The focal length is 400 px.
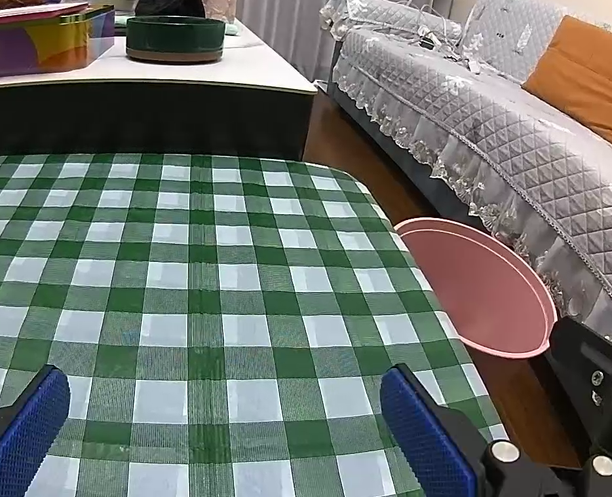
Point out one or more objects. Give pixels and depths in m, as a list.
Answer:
- multicoloured box (17,48): 0.357 m
- green-and-white checked tablecloth (122,287): 0.281 m
- low white-topped cabinet (266,68): 0.540 m
- dark green round tin (174,38): 0.455 m

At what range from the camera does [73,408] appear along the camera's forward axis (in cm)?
19.4

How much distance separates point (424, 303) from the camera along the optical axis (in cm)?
34.5

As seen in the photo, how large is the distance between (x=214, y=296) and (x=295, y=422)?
0.385ft

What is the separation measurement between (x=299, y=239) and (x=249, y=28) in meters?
2.003

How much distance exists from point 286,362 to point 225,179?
250 mm

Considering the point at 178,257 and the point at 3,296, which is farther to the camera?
the point at 178,257

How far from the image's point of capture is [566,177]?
0.646 meters

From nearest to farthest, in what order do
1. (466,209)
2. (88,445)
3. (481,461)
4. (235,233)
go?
(481,461) → (88,445) → (235,233) → (466,209)

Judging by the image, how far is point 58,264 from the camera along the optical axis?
0.282 metres

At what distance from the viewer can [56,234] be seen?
0.311m

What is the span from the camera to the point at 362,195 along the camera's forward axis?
483mm

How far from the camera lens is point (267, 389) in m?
0.243

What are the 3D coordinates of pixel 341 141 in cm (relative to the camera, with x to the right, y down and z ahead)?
(14.7, -41.4, 153.1)

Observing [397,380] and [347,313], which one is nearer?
[397,380]

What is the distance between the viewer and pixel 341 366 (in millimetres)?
271

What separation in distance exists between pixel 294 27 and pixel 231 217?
79.66 inches

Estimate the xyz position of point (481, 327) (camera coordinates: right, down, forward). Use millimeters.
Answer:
(274, 116, 573)
